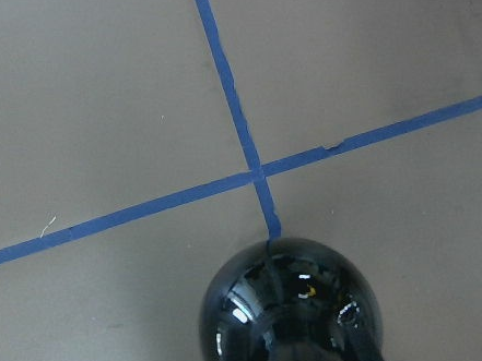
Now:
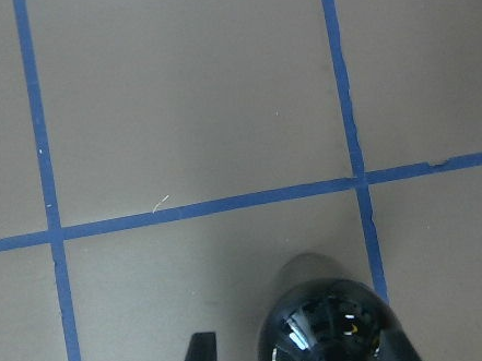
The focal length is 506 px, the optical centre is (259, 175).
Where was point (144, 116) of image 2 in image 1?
[22, 136]
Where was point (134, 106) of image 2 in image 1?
[10, 128]
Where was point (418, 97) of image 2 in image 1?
[304, 83]
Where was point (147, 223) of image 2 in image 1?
[35, 249]
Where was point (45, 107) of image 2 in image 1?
out of view
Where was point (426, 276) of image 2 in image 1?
hidden
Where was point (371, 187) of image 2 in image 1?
[268, 179]
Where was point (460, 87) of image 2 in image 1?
[345, 68]
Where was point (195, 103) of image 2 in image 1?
[74, 116]
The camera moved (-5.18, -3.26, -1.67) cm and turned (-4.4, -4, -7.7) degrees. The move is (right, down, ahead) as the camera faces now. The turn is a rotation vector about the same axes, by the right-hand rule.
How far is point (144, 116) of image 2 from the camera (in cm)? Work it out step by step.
Same point in image 1: (22, 136)
Lens distortion: small
Corrected for the turn = (22, 136) rotated by (4.4, 4, 7.7) degrees = (71, 70)
Disparity in x = 71 - 144 = -73 px
Pixels from centre = 71 - 259 = -188 px
Depth = (focal length * move right - pixels from centre * move ahead) / disparity = (506 * (-5.18) - (-188) * (-1.67)) / (-73) = (-2621.08 - 313.96) / (-73) = -2935.04 / (-73) = 40.2 cm
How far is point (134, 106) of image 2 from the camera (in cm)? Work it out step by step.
Same point in image 1: (10, 128)
Lens distortion: small
Corrected for the turn = (10, 128) rotated by (4.4, 4, 7.7) degrees = (60, 60)
Disparity in x = 60 - 134 = -74 px
Pixels from centre = 60 - 259 = -199 px
Depth = (focal length * move right - pixels from centre * move ahead) / disparity = (506 * (-5.18) - (-199) * (-1.67)) / (-74) = (-2621.08 - 332.33) / (-74) = -2953.41 / (-74) = 39.9 cm
